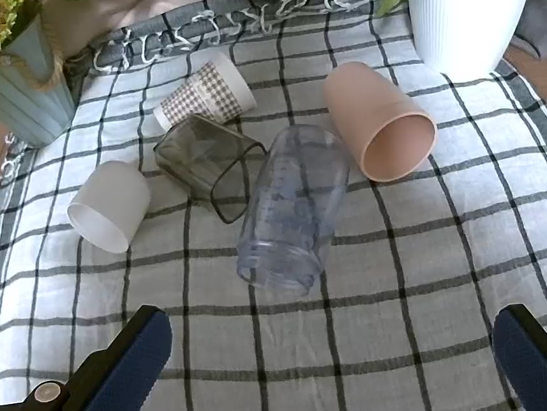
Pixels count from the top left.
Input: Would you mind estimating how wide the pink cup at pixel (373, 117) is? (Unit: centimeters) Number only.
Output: 6.5
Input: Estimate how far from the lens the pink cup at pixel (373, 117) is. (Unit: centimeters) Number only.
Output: 31.2
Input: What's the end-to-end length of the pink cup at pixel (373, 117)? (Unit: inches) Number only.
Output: 4.7
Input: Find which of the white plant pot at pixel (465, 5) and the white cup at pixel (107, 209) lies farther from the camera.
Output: white plant pot
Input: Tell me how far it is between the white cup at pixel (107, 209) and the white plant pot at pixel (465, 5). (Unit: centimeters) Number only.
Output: 38.2
